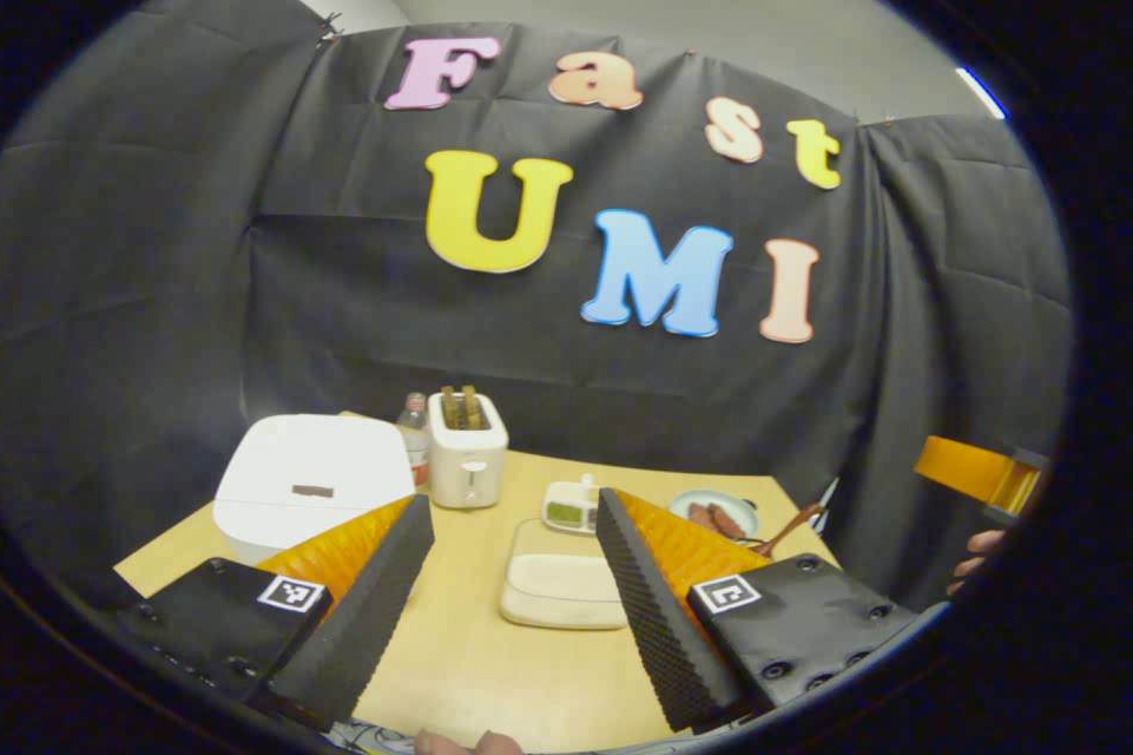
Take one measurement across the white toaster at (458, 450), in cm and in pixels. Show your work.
Real size ≈ 14.5 cm
Edges: (429, 450), (506, 450)
Size in pixels = 506 - 429 = 77 px
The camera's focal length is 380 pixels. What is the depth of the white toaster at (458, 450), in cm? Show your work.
Distance = focal length * real size / size in pixels = 380 * 14.5 / 77 = 71.6 cm
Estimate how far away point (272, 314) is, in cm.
98.6
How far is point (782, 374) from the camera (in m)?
0.917
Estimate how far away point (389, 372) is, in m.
1.018
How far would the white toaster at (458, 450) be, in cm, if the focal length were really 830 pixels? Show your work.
Distance = focal length * real size / size in pixels = 830 * 14.5 / 77 = 156.3 cm
